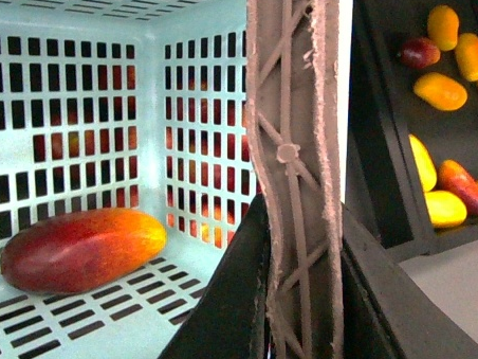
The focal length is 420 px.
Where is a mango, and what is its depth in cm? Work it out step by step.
Pixel: (83, 250)
Edge pixels: (0, 263), (166, 240)
Apparent size = √((166 − 0)² + (263 − 240)²) = 168 px
Physical size ≈ 11.8 cm
Distance from the camera = focal length × physical size / apparent size = 420 × 11.8 / 168 = 29.5 cm
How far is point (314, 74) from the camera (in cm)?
7.2
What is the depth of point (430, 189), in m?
0.723
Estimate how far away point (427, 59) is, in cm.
81.4
